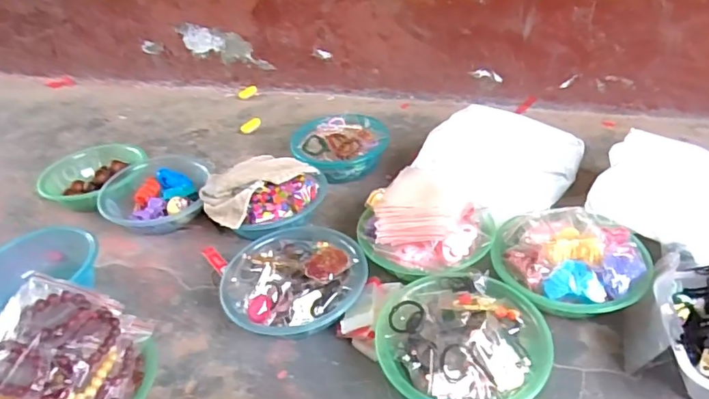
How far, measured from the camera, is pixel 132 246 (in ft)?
3.57

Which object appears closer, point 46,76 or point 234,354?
point 234,354

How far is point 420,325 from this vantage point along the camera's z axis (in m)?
0.78

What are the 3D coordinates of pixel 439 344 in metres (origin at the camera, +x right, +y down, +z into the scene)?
(0.117, 0.199, 0.737)

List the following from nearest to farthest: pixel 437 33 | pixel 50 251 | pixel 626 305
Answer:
pixel 626 305 < pixel 50 251 < pixel 437 33

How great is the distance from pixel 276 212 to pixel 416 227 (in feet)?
0.97

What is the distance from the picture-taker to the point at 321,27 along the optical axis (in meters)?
1.51

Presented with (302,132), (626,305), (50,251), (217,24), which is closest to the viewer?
(626,305)

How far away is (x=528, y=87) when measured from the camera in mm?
1417

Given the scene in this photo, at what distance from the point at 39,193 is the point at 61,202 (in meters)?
0.05

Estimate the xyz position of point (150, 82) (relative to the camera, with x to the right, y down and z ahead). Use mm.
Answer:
(-691, -397, 1809)

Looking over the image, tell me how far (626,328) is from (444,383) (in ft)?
1.04

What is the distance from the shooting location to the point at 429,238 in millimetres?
859

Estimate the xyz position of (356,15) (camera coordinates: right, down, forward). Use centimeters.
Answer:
(0.5, -50.2, 145.5)

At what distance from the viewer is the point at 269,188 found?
3.362 ft

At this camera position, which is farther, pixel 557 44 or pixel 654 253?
pixel 557 44

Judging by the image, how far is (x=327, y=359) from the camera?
817 millimetres

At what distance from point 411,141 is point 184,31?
0.84 meters

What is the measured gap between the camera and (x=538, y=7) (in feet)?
4.28

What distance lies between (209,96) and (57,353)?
116.9 centimetres

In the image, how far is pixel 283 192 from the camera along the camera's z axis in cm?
102.9

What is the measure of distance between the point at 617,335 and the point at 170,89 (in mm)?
1516

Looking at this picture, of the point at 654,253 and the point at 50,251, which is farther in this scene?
the point at 50,251
